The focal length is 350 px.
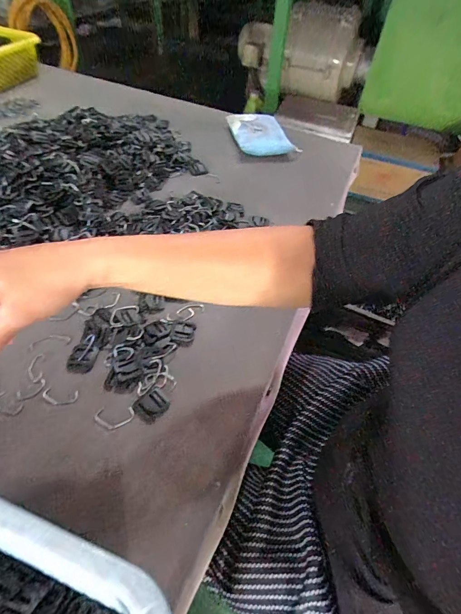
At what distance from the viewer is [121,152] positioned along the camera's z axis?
25.50 inches

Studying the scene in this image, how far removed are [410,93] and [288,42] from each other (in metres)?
0.64

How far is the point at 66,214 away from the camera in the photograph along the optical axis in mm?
559

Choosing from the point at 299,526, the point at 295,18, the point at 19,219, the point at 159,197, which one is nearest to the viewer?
the point at 299,526

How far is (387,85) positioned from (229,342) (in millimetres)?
1772

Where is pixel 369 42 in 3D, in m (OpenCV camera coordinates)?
(0.614, -1.169, 1.527)

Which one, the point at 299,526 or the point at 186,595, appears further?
the point at 299,526

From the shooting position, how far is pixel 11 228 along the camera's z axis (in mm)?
520

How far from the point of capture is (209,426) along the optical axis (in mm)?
381

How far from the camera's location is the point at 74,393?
1.278 ft

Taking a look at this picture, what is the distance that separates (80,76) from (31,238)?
71.4 cm

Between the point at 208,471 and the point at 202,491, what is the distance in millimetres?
19

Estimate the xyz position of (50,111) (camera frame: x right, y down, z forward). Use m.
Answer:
(-0.471, -0.511, 0.906)

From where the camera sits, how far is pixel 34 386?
39.3 centimetres

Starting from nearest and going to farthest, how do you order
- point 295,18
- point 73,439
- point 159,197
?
point 73,439 < point 159,197 < point 295,18

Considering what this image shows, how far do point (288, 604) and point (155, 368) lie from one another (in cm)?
28.6

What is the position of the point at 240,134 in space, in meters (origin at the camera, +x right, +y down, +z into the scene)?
(0.022, -0.374, 0.749)

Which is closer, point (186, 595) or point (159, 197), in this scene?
point (186, 595)

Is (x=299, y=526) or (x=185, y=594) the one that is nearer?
(x=185, y=594)

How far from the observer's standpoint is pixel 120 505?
326 millimetres

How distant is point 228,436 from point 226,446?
0.034 ft

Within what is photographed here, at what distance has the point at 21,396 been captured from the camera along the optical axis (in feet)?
1.26

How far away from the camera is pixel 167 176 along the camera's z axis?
2.178ft
